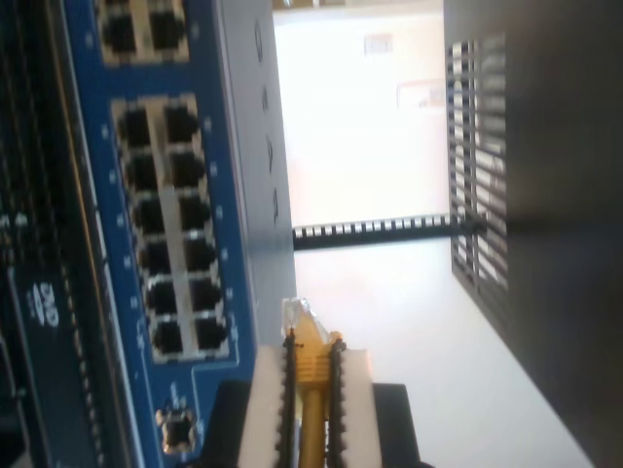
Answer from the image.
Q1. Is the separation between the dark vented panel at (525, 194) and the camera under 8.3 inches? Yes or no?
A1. No

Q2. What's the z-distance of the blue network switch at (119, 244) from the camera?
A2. 7.2 inches

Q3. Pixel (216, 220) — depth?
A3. 7.2 inches

